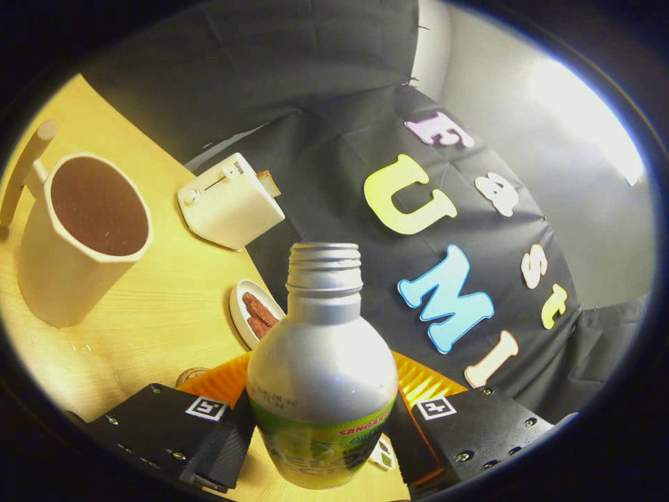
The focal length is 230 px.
- Range to the table located at <164, 314>? Roughly is fine. Write numbers in words.
- Nineteen centimetres
- Range to the spot at <304, 171>? Roughly is fine. Write numbers in words.
- Seventy-four centimetres
- Range to the spot at <388, 417>? Roughly is fine. Write numbers in words.
- Seven centimetres
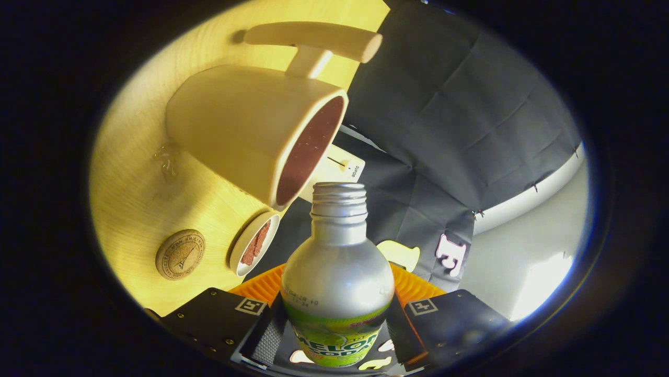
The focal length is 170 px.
- Range to the white card located at <339, 167>? Roughly is fine. Write numbers in words.
- Thirty-eight centimetres
- Range to the spot at <440, 233>? Roughly is fine. Write numbers in words.
- Eighty-seven centimetres
- Range to the spot at <436, 183>? Roughly is fine. Write numbers in words.
- Ninety-seven centimetres
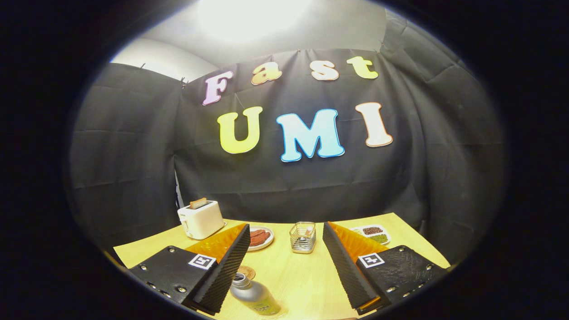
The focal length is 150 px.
- Range to the cup located at <303, 237>? Roughly is fine. Write numbers in words.
- Forty centimetres
- Range to the plate located at <270, 240>? Roughly is fine. Write numbers in words.
- Forty-four centimetres
- Range to the small tray located at <372, 233>? Roughly is fine. Write numbers in words.
- Forty-one centimetres
